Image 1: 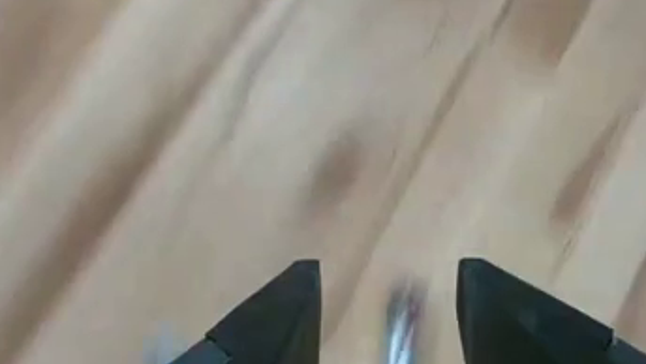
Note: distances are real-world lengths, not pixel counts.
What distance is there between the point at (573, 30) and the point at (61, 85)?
24.1 cm.

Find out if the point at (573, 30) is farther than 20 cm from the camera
Yep.

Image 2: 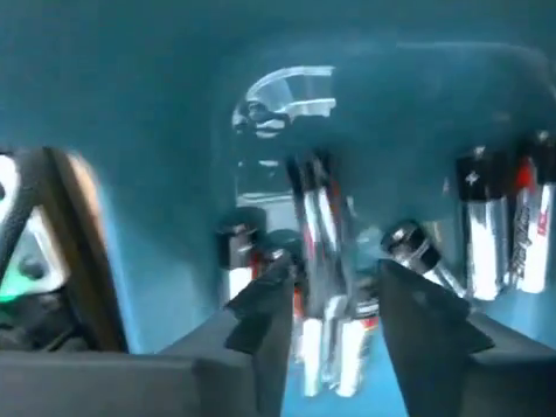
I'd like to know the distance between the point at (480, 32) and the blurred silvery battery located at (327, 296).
9.4 cm.

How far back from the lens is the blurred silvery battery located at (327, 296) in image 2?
13.0 cm.

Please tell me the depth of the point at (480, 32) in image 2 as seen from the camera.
10.4 cm.

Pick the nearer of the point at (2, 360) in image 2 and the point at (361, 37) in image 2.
The point at (2, 360) in image 2.

